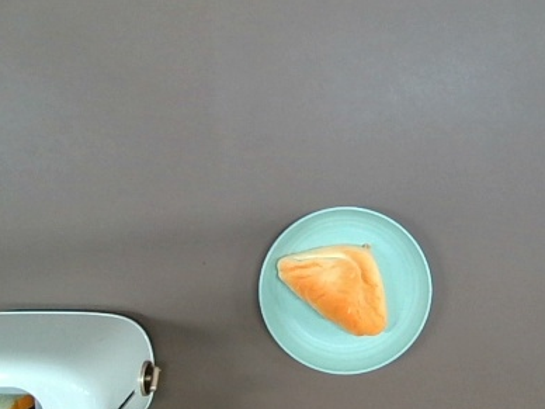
The surface at (416, 111) lies at a distance from the surface at (204, 138) of about 244mm.
The camera sees the surface at (299, 253) at a depth of 623mm.
Relative to the camera, the surface at (457, 215) sits at a depth of 613mm.
The photo places the surface at (416, 111) at a depth of 606mm.
From the viewpoint of this photo, the surface at (13, 159) is 664mm away.
